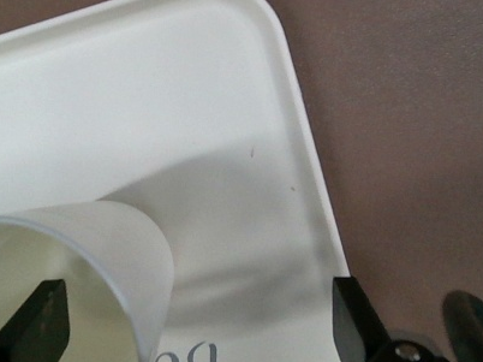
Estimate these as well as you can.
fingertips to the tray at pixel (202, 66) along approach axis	4.2 cm
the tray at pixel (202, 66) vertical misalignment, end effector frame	up by 7.7 cm
